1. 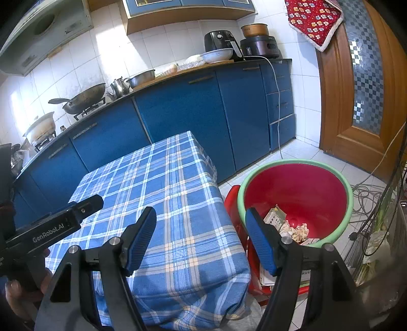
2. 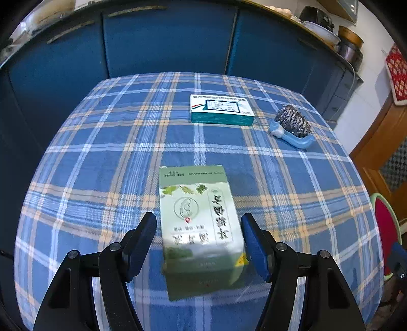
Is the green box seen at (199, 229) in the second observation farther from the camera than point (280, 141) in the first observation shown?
nope
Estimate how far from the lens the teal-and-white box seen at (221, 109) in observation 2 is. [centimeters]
19.9 centimetres
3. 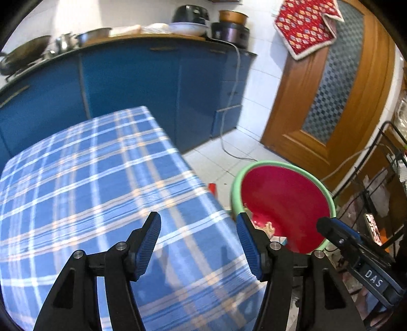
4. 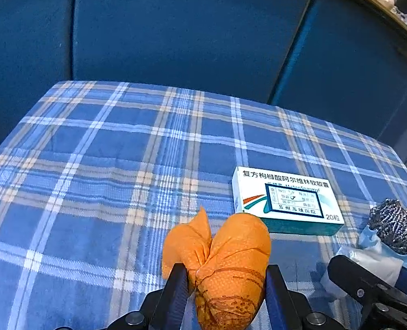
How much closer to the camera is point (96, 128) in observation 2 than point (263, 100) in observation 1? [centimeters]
79.9 centimetres
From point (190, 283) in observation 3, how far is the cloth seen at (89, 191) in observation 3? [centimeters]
20.4 centimetres
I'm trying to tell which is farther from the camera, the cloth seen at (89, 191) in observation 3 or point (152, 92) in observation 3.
point (152, 92) in observation 3
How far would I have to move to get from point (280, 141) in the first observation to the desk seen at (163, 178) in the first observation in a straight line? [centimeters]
119.5 centimetres
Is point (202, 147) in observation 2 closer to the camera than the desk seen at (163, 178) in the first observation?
yep
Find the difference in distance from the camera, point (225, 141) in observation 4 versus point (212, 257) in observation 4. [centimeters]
14.8 centimetres
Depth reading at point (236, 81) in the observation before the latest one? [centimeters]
106.5 centimetres
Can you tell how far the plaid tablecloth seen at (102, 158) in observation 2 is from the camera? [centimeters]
16.2 centimetres
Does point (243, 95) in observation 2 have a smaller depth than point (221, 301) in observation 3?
nope
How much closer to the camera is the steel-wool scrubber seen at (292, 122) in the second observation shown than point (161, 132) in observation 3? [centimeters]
14.7 centimetres
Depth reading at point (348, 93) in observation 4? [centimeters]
52.6 centimetres
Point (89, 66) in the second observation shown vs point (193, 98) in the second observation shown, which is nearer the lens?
point (193, 98) in the second observation shown
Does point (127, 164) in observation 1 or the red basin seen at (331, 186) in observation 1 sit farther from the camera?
point (127, 164) in observation 1
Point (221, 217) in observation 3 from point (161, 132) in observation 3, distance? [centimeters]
23.2 centimetres
